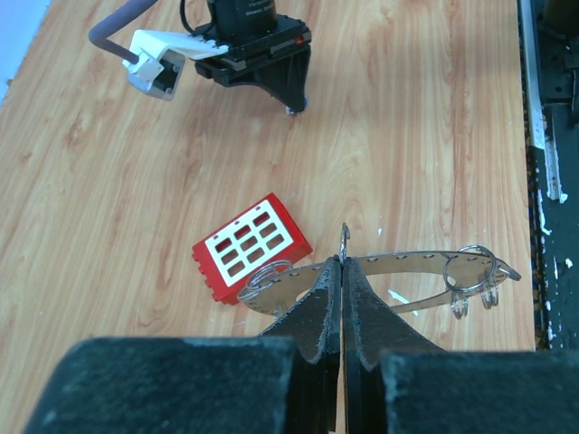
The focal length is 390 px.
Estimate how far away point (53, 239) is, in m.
0.455
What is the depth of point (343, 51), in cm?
47.5
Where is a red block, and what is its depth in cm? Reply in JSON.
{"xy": [261, 239], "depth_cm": 36.5}
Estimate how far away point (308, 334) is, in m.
0.080
